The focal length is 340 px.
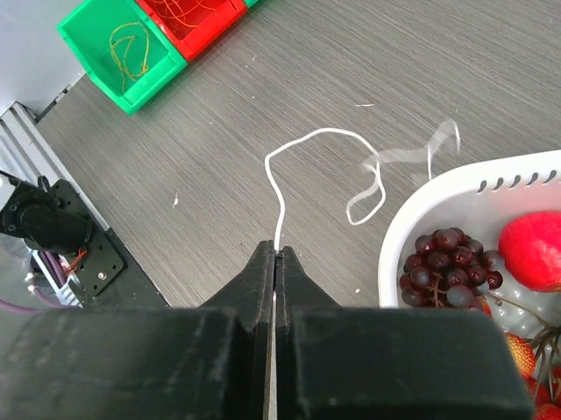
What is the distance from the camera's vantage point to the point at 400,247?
26.5 centimetres

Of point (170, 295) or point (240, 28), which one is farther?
point (240, 28)

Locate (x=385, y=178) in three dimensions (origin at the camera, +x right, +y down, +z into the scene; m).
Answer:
(0.128, -0.038, 0.424)

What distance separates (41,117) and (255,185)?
45.6cm

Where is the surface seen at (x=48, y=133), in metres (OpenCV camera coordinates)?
(-0.404, -0.132, 0.588)

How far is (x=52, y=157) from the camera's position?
1.878 feet

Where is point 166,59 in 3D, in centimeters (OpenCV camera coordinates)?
(-17.0, -22.0, 50.1)

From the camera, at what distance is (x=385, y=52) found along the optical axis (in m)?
0.463

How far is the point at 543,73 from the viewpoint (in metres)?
0.406

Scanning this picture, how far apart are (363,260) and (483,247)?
12.9 cm

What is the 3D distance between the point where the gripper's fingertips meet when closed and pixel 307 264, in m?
0.282

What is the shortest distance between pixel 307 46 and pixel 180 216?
306 millimetres

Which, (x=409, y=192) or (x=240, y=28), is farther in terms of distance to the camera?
(x=240, y=28)

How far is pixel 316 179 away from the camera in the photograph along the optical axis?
1.465 ft

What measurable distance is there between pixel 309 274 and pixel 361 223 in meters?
0.089

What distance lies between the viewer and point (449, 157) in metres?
0.411

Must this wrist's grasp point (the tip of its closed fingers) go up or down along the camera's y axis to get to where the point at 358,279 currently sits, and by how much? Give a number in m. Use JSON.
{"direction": "down", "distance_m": 0.065}

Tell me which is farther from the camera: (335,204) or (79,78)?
(79,78)

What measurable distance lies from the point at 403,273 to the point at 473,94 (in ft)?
0.815

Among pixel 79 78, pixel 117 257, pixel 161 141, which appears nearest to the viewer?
pixel 117 257

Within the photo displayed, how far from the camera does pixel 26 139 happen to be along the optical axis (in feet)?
1.957

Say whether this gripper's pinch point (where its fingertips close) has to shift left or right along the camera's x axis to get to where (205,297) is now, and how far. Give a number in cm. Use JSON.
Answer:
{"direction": "left", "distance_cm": 9.7}

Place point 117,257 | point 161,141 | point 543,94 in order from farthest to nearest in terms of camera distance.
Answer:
point 161,141
point 117,257
point 543,94

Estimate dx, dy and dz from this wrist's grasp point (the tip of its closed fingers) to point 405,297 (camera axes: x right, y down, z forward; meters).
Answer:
(0.120, 0.066, 0.174)

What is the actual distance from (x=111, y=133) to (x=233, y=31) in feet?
0.833

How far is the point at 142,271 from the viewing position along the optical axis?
48.0cm

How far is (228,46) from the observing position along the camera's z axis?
532 millimetres
